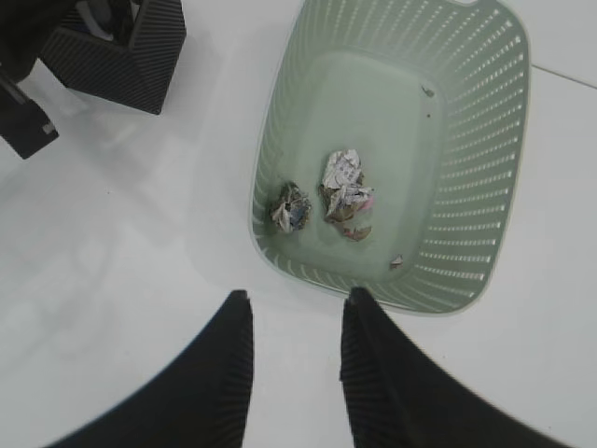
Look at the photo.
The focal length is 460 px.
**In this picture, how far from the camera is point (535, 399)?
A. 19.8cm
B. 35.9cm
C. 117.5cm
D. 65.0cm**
B.

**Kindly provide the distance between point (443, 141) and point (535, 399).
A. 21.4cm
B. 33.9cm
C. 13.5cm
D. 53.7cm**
A.

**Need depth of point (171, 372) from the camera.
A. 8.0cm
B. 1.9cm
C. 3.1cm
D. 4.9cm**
A.

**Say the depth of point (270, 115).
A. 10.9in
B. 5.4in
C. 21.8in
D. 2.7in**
A.

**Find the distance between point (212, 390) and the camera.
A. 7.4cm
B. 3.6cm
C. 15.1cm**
A.

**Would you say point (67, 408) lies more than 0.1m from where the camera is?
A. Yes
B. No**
A.

